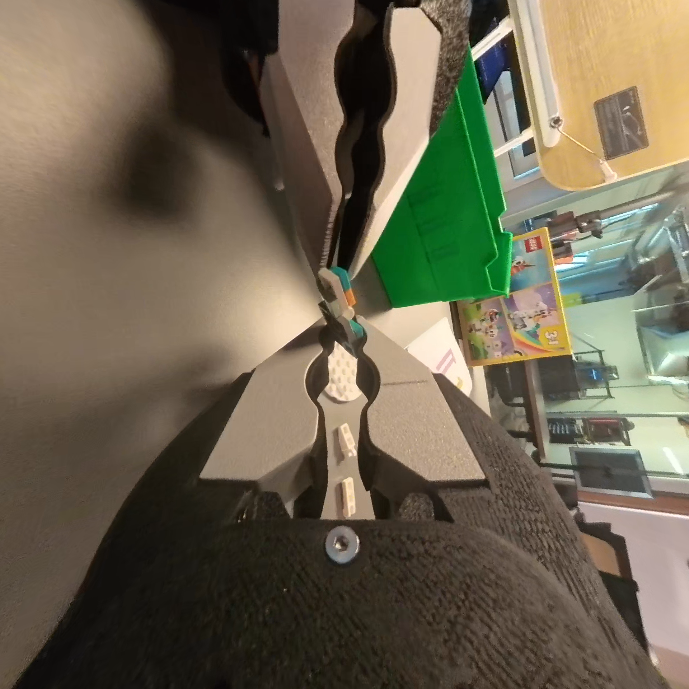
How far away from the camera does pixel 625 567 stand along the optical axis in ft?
5.821

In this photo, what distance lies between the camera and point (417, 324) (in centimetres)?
34.2

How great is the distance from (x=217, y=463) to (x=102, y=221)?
0.334 feet

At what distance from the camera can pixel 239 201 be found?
15.9cm

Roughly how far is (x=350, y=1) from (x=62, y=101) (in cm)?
10.5

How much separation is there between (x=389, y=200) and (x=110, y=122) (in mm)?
114

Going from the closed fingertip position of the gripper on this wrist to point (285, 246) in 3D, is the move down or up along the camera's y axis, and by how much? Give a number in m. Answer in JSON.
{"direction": "up", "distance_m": 0.048}

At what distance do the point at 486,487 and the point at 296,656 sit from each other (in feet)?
0.150

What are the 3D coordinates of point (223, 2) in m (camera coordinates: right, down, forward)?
(-0.042, -0.119, 0.101)

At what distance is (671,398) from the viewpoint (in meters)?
4.504

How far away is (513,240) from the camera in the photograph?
44.8 cm

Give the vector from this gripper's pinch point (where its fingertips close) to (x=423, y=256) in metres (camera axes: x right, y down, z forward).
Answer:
(0.068, -0.062, 0.093)

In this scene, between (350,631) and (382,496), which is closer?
(350,631)

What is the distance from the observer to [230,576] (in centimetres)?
4.6

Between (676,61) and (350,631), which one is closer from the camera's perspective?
(350,631)

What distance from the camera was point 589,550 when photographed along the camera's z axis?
193.1 cm

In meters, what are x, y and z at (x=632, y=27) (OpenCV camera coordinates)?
(0.319, -0.350, 0.320)

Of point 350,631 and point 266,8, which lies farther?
point 266,8

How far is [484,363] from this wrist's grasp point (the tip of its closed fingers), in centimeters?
39.9

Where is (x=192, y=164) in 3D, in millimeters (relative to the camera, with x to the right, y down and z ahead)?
(-73, -87, 140)

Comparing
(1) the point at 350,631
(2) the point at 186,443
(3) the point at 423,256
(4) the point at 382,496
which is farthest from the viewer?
(3) the point at 423,256

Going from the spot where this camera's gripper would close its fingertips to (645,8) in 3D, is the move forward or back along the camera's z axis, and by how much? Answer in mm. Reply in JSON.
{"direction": "forward", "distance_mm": 162}

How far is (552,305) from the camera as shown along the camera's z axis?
0.421m

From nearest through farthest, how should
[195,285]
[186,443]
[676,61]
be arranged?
[186,443] → [195,285] → [676,61]

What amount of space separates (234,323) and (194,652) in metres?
0.123

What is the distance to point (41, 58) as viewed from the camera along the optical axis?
0.100 meters

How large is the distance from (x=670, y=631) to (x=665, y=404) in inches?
139.50
